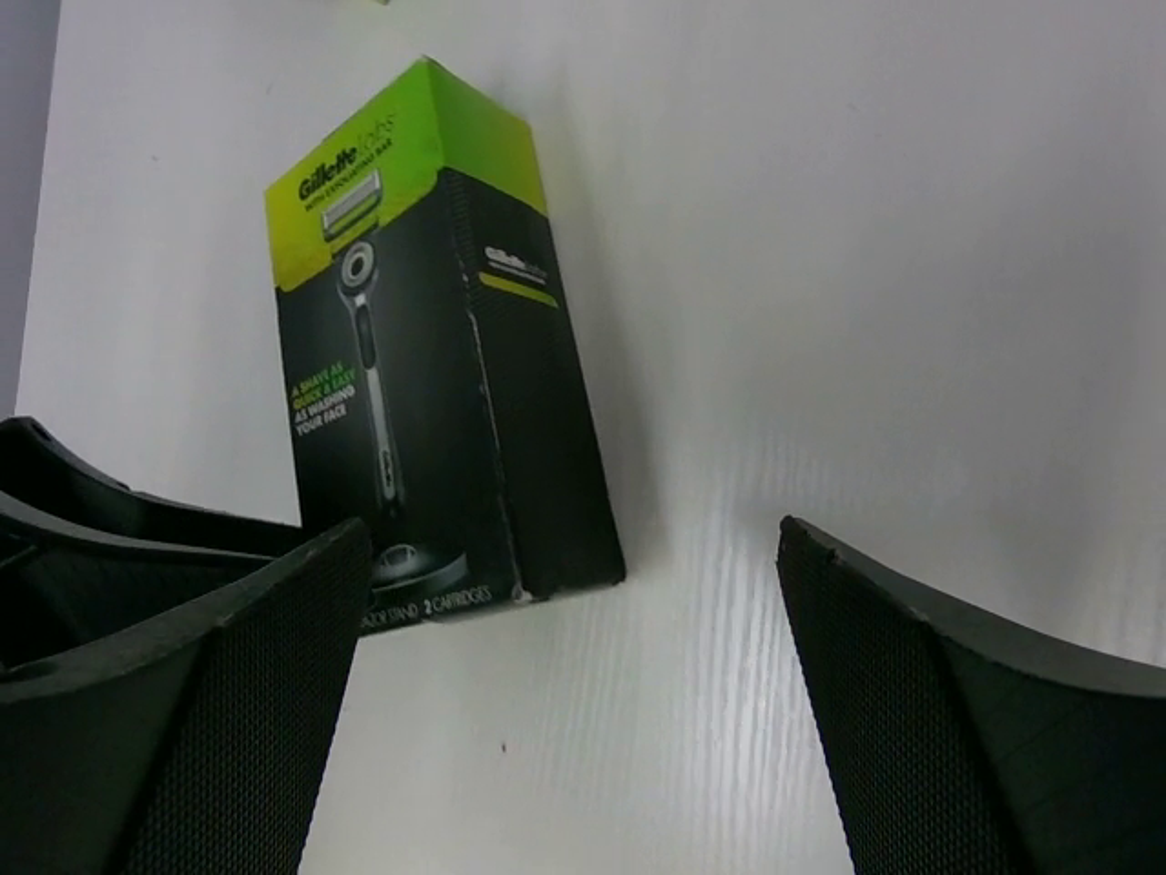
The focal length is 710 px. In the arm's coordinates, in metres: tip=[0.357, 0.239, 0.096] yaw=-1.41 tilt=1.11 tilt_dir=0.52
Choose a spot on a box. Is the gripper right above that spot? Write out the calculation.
Box: pixel (439, 411)
Going straight down, the gripper lands at: (731, 535)
Offset right in the image ≈ -0.071 m
Offset up in the image ≈ 0.039 m
Image right, in the arm's axes = (cos(yaw), sin(yaw)) = (cos(-1.41), sin(-1.41)) = (0.160, -0.987)
Image up, in the arm's axes = (-sin(yaw), cos(yaw)) = (0.987, 0.160)
Move = offset right * image right + offset up * image up = -0.071 * (0.160, -0.987) + 0.039 * (0.987, 0.160) = (0.027, 0.076) m
Goal = tip + move = (0.357, 0.239) + (0.027, 0.076) = (0.384, 0.315) m
Distance to move = sqrt(0.027^2 + 0.076^2) = 0.081 m
Lined up (within 0.02 m)? 0.081 >= 0.02, so no
